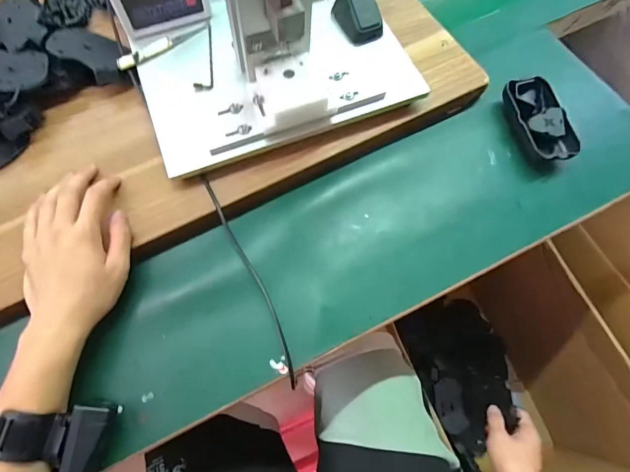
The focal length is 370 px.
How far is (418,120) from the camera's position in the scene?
0.455 metres

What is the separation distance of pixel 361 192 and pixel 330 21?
0.713 feet

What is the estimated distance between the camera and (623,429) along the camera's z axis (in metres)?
0.825

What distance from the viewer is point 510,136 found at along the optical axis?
46.7 centimetres

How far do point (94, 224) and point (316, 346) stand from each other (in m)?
0.251

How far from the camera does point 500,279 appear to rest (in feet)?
3.555

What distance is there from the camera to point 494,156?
18.00 inches

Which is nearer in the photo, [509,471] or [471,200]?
[471,200]

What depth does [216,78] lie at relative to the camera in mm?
417

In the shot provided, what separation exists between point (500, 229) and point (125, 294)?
0.404m

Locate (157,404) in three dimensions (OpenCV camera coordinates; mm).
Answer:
(-156, 167, 349)

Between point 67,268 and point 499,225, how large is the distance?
0.445 meters

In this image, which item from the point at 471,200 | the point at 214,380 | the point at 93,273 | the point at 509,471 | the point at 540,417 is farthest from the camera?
the point at 540,417

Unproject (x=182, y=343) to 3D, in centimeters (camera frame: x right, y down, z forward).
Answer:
(-14.0, 11.4, 37.6)

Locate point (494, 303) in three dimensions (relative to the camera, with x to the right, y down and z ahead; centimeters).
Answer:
(51.0, 19.5, 111.8)

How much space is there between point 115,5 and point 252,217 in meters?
0.285

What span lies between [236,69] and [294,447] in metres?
0.813

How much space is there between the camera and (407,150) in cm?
45.1

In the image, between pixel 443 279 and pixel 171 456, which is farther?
pixel 171 456

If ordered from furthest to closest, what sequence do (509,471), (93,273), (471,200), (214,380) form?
(509,471)
(471,200)
(214,380)
(93,273)

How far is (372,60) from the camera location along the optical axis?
42.9 cm

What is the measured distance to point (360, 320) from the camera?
38.4cm

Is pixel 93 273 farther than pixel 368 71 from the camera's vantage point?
No
